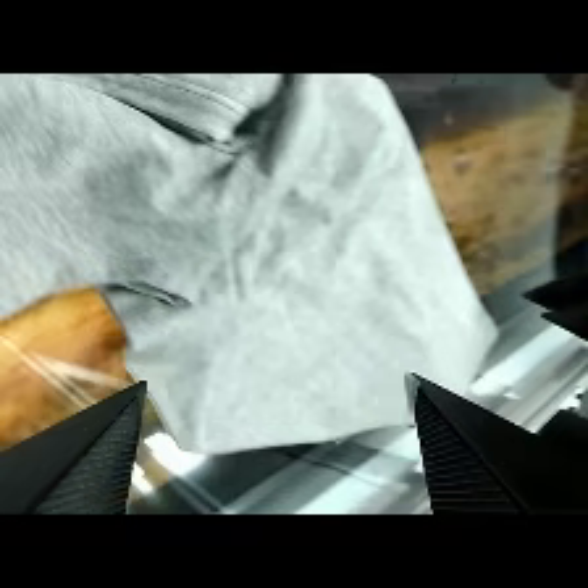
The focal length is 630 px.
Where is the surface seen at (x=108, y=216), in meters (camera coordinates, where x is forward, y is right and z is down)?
(0.282, -0.074, -0.039)

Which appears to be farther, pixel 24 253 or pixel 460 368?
pixel 460 368

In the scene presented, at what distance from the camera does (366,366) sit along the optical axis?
459 millimetres

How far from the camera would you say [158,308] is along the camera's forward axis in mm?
318

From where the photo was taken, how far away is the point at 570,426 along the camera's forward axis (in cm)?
68.0

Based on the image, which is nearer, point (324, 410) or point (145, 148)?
point (145, 148)

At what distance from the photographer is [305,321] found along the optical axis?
0.400 m

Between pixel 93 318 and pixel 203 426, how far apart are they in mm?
103

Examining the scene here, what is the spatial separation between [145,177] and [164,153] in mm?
14

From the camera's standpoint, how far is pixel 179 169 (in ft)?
0.983

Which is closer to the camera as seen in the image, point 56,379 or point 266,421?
point 56,379

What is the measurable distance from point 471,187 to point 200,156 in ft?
0.907

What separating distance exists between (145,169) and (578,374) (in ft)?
2.147

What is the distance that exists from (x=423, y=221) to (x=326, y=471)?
19.7 centimetres

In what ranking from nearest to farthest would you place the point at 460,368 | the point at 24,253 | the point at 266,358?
the point at 24,253
the point at 266,358
the point at 460,368

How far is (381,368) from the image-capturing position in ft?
1.555

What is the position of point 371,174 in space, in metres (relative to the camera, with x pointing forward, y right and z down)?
(0.396, 0.061, -0.081)

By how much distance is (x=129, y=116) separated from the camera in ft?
0.900

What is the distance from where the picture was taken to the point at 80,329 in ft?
0.956

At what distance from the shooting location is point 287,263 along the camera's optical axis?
0.370 meters

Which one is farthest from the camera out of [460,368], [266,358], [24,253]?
[460,368]

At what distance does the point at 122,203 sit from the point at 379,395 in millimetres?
271

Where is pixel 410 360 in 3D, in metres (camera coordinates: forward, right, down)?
(0.497, 0.108, 0.045)
